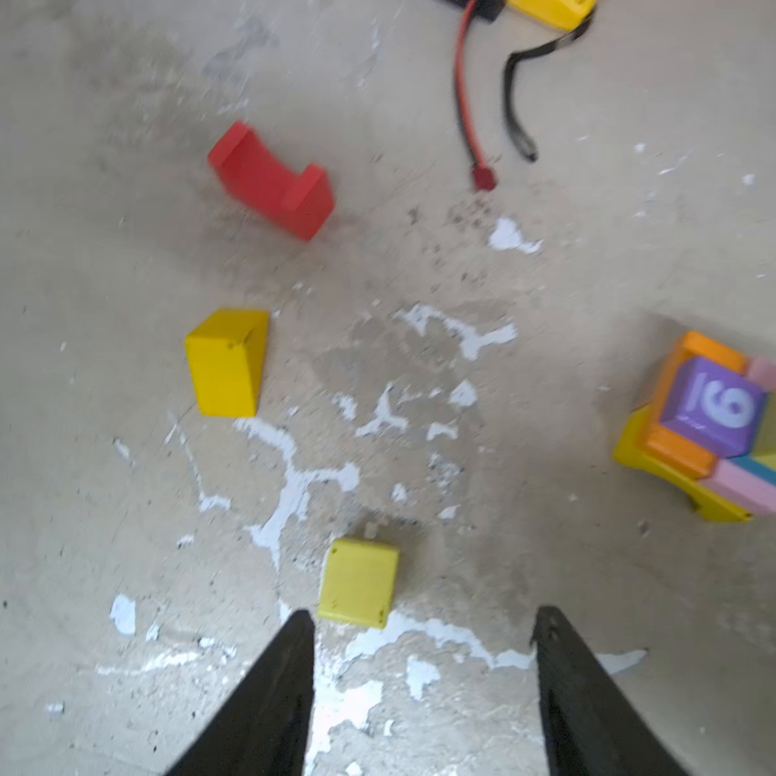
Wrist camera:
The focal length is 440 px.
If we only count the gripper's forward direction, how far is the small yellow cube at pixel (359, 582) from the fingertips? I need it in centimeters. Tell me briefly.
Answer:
Looks like 6.9 cm.
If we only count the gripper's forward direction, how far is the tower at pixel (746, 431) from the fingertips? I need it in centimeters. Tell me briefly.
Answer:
Looks like 8.7 cm.
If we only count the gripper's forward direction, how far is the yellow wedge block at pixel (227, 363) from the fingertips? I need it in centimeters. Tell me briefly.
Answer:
Looks like 13.6 cm.
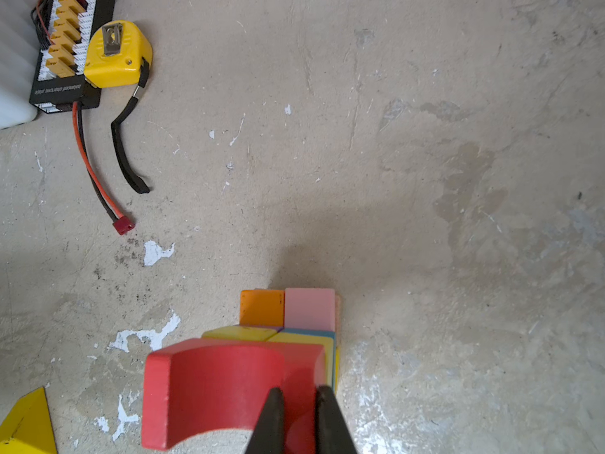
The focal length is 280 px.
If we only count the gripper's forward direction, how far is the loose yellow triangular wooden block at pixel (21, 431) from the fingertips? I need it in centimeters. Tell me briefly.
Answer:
Looks like 7.3 cm.
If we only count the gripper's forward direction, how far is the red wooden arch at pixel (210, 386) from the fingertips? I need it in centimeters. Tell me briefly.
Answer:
Looks like 1.0 cm.
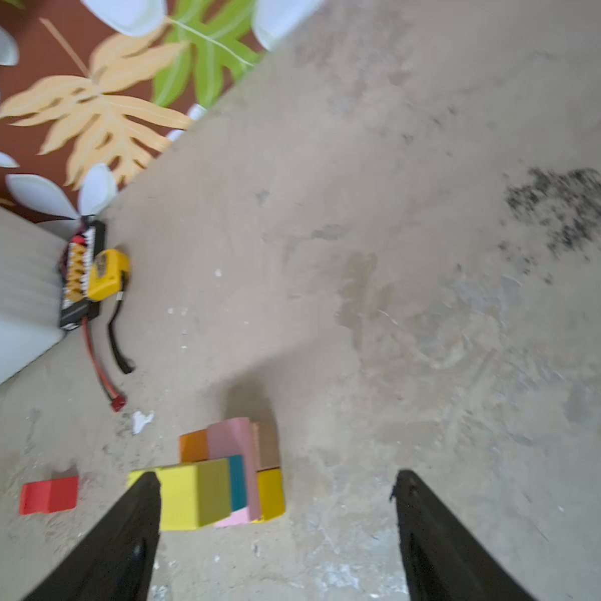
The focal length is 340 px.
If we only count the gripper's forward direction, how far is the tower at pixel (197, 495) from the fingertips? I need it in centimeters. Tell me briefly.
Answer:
Looks like 5.7 cm.
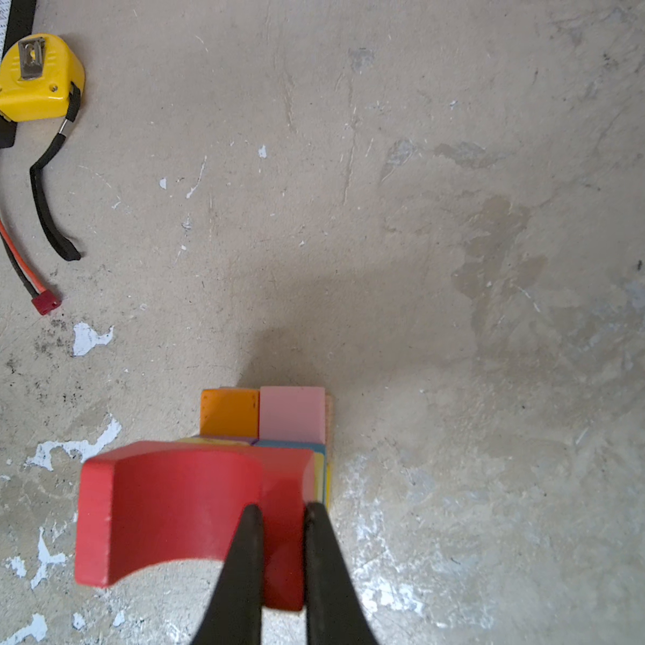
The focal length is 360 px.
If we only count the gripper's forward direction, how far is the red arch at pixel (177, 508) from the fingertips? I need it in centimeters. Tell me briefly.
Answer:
Looks like 1.1 cm.
